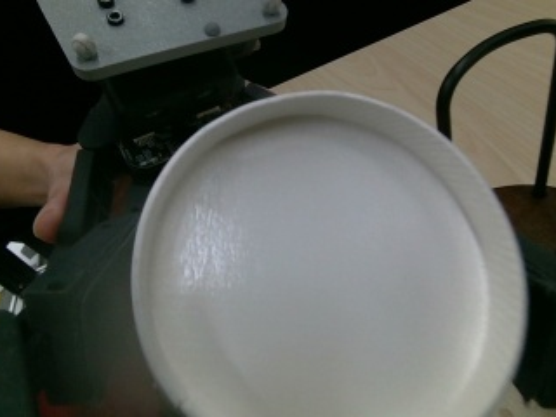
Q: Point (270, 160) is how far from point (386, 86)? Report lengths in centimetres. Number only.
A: 37.5
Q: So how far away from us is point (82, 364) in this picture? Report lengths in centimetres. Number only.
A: 6.4
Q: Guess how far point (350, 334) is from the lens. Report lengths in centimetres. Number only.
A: 7.3
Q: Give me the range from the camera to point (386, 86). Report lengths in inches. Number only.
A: 16.2
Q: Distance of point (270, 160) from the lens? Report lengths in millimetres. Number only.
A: 79
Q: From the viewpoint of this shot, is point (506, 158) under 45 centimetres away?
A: yes
